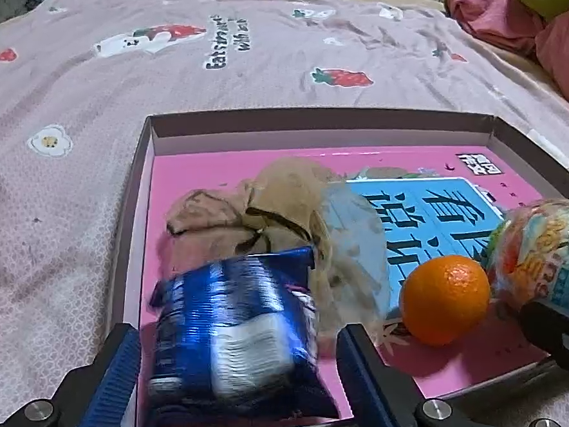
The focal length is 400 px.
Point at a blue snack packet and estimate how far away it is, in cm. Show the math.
Position in the image: (235, 331)
Edge pixels: (155, 348), (314, 332)
Size in the image = √((314 - 155)² + (348 - 332)²) = 160 px
Actual size ≈ 5.4 cm
Distance from the camera = focal length × actual size / size in the image = 400 × 5.4 / 160 = 13.5 cm
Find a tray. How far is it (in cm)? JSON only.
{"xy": [185, 151], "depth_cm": 27.8}
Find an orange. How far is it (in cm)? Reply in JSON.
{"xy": [443, 299], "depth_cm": 13.4}
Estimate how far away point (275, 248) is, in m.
0.157
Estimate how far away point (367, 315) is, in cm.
15.1
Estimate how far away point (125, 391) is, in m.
0.098
